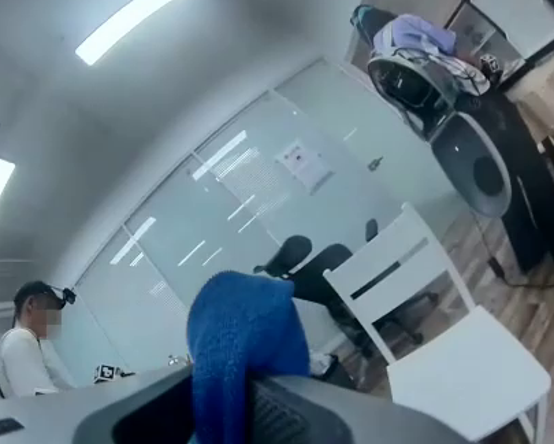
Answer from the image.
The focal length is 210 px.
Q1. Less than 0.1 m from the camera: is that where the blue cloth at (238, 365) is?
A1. Yes

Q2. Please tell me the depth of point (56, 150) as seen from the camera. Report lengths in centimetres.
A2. Around 149.2 cm.

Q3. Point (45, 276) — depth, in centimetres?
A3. I'd say 158.2 cm.

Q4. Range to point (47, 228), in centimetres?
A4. 167.7 cm from the camera.

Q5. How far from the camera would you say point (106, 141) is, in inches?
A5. Looks like 77.8 in.

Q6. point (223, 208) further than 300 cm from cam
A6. No

